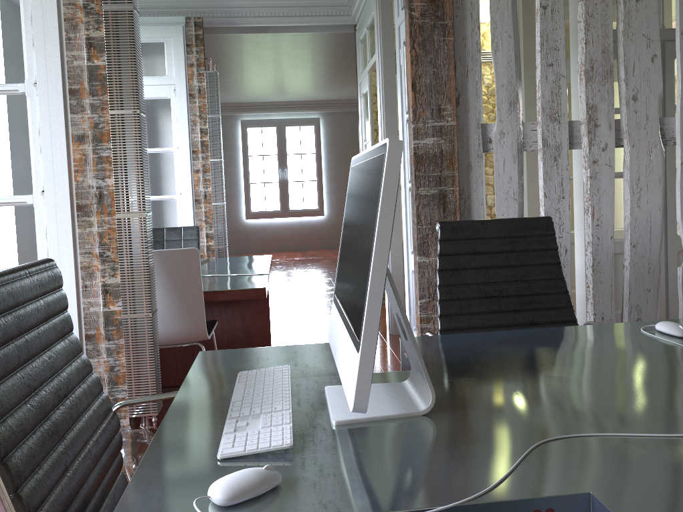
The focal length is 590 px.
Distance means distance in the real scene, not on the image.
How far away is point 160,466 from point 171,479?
5 centimetres

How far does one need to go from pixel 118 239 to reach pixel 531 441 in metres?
1.81

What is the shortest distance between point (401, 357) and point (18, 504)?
0.97 metres

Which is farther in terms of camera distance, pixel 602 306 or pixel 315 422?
pixel 602 306

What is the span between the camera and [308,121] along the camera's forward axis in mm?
11730

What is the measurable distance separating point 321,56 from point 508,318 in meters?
6.62

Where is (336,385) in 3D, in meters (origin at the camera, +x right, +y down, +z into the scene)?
(-0.01, 0.27, 1.27)

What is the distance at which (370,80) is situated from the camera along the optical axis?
5149 millimetres

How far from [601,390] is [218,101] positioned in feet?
15.6

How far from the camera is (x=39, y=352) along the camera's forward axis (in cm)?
115

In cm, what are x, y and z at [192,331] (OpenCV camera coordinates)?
(-70, 36, 283)

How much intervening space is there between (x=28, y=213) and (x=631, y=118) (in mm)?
2464

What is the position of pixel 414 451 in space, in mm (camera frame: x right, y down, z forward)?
(113, 302, 936)

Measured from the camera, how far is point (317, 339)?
4.67 meters

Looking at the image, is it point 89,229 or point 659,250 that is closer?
point 89,229

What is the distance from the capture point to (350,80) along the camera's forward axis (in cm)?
972

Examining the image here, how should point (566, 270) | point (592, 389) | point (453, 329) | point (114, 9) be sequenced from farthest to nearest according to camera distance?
point (566, 270) > point (114, 9) > point (453, 329) > point (592, 389)

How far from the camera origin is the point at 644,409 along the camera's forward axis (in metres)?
1.06

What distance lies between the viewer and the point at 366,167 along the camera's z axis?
1.06m

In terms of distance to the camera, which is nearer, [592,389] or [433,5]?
[592,389]

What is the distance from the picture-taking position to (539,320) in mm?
2030

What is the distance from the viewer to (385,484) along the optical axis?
2.75 ft

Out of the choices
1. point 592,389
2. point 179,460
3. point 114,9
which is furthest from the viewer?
point 114,9
